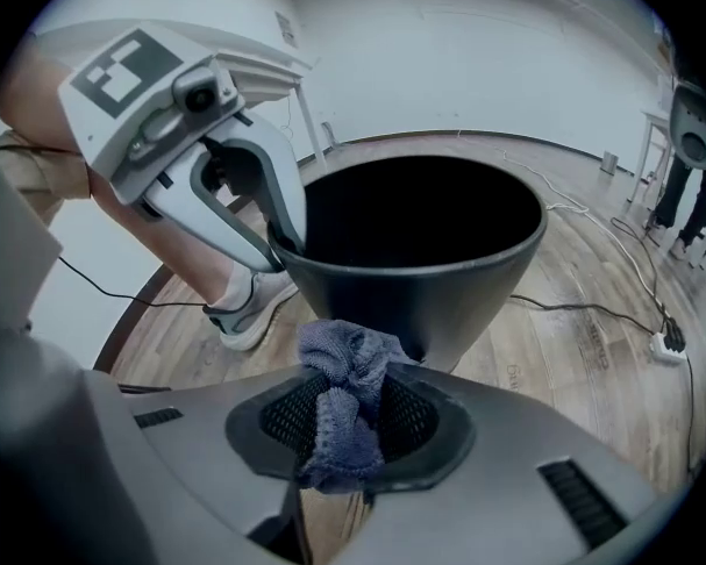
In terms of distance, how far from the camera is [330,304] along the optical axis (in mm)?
103

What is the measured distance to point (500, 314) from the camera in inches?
10.83

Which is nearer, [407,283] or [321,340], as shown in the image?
[407,283]

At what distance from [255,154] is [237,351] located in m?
0.397

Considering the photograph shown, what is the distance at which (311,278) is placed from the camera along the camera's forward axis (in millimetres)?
85

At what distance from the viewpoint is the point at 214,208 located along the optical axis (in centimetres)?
8.4

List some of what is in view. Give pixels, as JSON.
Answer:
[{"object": "bunched blue-grey cloth", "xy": [337, 434]}]

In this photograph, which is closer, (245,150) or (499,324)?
(245,150)

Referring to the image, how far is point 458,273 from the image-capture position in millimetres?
73

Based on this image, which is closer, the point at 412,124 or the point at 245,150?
the point at 245,150

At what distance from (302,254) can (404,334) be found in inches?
3.36

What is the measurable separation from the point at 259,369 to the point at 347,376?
300 millimetres

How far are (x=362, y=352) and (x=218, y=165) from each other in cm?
16.5

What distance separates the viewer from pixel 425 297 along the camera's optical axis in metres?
0.069

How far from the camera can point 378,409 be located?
0.285 feet

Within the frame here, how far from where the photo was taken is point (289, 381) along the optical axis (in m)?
0.075

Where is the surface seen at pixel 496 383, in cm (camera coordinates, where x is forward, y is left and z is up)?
(20.7, -22.0, -15.8)

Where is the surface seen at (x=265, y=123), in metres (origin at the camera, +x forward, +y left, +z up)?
(0.088, 0.061, 0.110)
